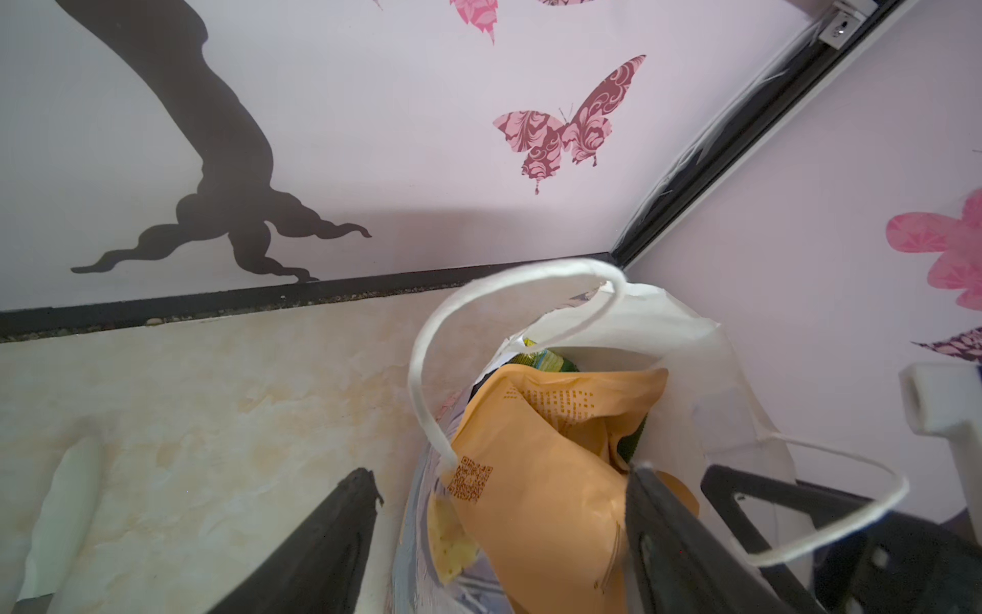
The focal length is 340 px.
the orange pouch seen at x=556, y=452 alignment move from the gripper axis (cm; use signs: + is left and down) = [-3.5, 7.2]
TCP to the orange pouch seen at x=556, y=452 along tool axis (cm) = 7.1
